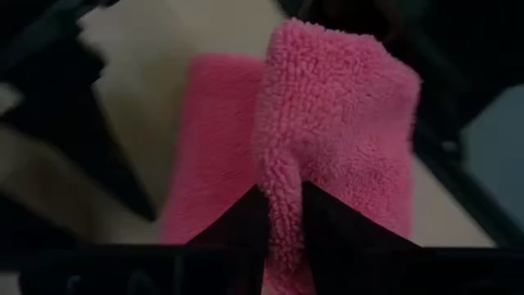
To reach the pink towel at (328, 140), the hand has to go right.
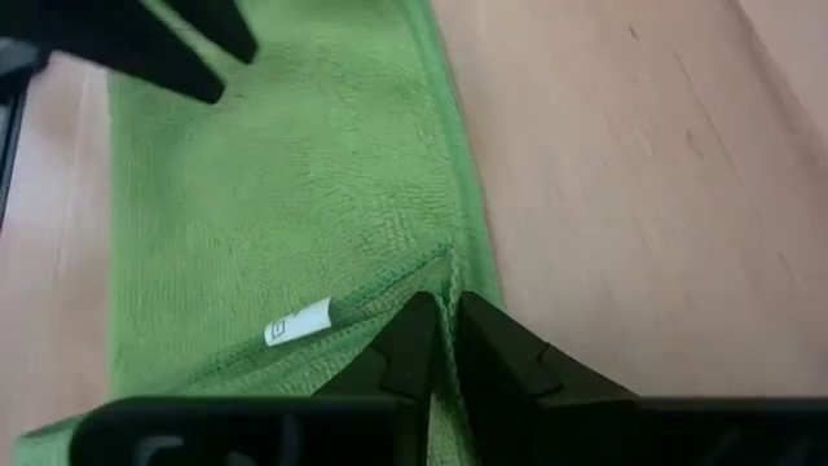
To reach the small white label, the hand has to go left.
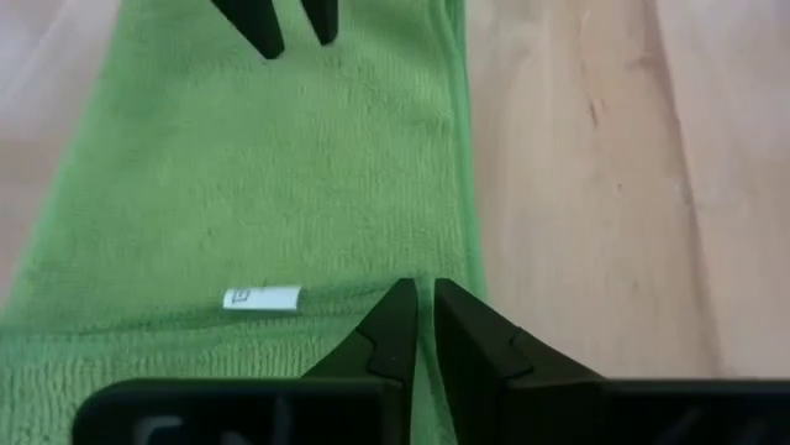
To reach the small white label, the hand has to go left.
